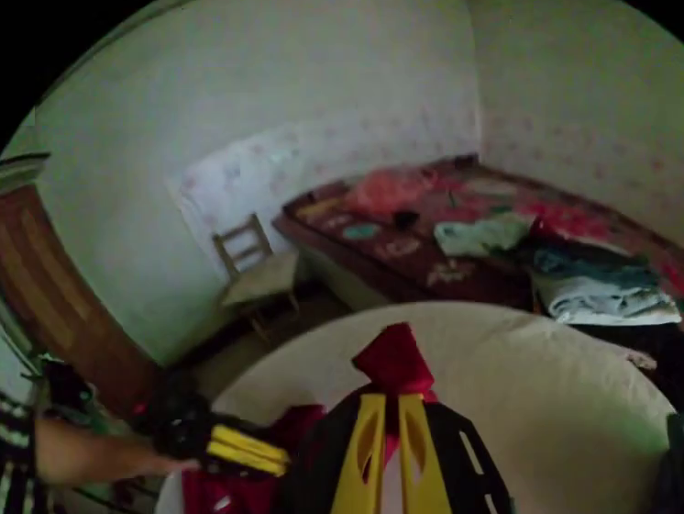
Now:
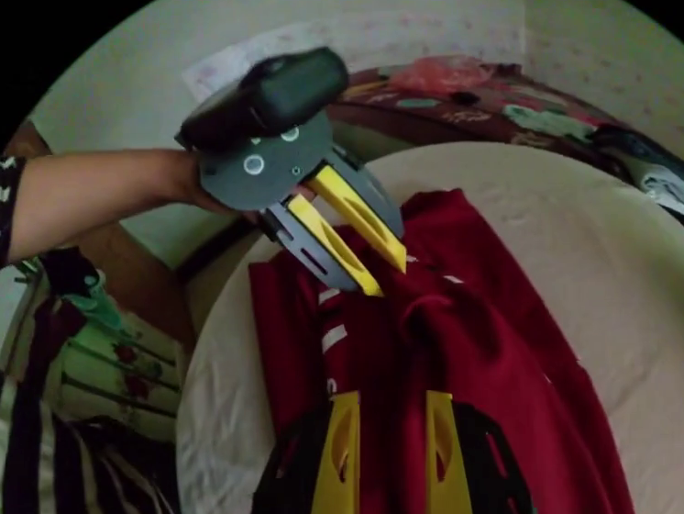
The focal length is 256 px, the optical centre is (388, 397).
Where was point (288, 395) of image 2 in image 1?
out of view
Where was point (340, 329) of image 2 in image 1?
out of view
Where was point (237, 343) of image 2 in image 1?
out of view
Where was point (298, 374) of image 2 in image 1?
out of view
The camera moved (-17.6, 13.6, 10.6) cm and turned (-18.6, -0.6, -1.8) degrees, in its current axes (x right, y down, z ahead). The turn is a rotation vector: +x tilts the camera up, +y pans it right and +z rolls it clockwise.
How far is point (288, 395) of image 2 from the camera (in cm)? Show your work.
Same point in image 1: out of view, so can't triangulate
Estimated depth ≈ 20.8 cm
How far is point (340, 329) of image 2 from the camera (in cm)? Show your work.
Same point in image 1: out of view, so can't triangulate
Estimated depth ≈ 21.1 cm
